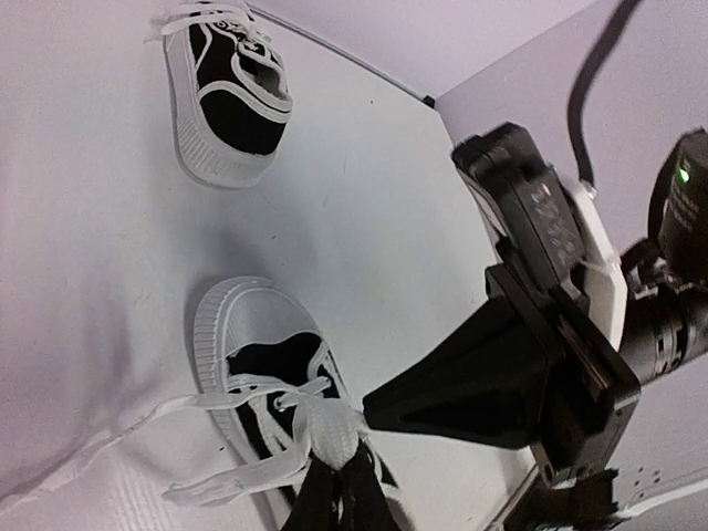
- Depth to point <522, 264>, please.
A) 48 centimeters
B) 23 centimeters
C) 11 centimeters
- C) 11 centimeters
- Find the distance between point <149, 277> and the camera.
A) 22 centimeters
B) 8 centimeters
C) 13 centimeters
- A) 22 centimeters
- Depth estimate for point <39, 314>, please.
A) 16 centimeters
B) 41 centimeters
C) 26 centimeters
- A) 16 centimeters
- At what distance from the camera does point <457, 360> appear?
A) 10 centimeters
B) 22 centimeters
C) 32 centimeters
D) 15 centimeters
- D) 15 centimeters
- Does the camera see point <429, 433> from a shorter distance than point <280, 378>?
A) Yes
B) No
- A) Yes
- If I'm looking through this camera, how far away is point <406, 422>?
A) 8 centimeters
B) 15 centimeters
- B) 15 centimeters
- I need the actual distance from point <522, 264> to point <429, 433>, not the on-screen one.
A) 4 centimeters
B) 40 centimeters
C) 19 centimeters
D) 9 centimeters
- D) 9 centimeters
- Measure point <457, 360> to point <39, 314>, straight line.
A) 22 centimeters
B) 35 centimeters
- A) 22 centimeters
